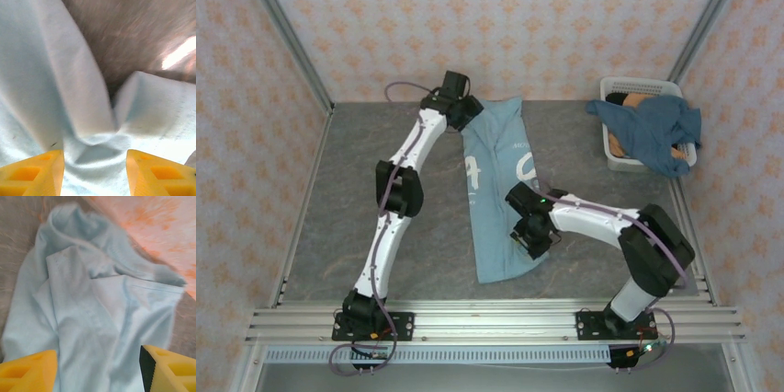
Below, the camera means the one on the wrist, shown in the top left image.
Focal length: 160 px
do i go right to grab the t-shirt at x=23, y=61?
Nope
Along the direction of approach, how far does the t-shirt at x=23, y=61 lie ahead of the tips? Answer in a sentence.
Depth-wise, along the approach, the t-shirt at x=23, y=61 lies in front of the fingers by 1.4cm.
